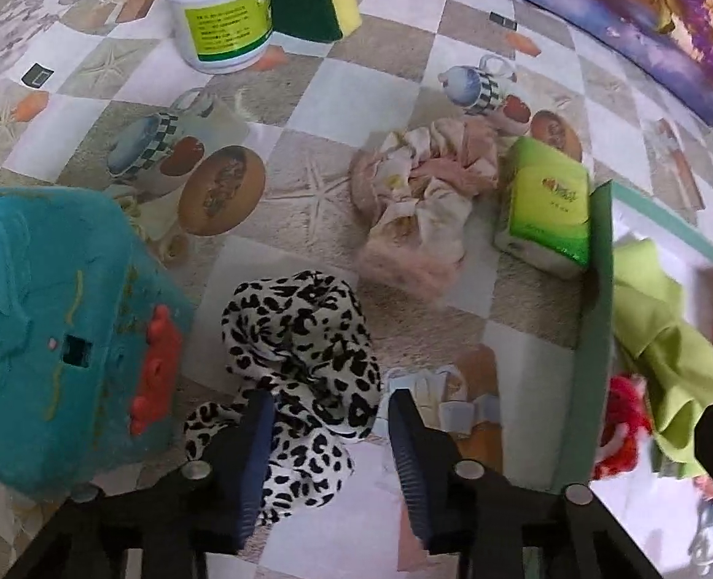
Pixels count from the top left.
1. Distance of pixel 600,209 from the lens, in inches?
About 6 inches.
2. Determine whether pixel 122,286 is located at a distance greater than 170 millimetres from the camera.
No.
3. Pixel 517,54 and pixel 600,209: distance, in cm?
About 15 centimetres.
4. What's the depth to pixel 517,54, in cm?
About 23 centimetres.
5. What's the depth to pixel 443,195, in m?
About 0.15 metres.
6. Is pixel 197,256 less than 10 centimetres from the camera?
No.
